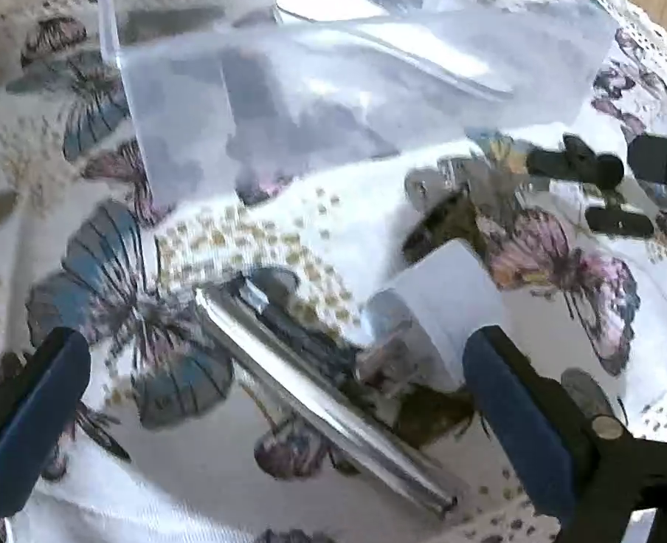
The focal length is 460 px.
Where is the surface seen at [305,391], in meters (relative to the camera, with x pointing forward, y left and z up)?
(0.132, 0.008, -0.036)

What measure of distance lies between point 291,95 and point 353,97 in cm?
2.7

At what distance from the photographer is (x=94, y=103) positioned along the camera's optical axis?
198 millimetres

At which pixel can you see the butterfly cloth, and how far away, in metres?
[101,258], 0.153 metres

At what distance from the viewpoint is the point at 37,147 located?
18.0cm

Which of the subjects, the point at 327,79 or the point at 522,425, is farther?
the point at 327,79

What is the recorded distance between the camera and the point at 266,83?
0.14 m

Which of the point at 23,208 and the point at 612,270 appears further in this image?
the point at 612,270

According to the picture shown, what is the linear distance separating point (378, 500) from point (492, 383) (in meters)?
0.05

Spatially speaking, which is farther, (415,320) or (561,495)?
(415,320)

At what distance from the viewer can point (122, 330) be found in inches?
5.58

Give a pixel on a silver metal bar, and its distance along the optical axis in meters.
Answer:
[322,398], 0.131 meters

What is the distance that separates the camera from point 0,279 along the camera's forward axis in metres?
0.14

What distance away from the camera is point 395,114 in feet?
0.60

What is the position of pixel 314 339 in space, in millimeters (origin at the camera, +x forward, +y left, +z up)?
(152, 6, -23)

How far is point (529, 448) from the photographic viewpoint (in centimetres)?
7.9

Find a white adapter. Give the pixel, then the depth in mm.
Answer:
[448, 309], 122 mm

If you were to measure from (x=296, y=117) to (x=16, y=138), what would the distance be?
147mm

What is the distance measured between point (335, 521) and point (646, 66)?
18.37 inches

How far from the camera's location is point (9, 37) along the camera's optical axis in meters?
0.21
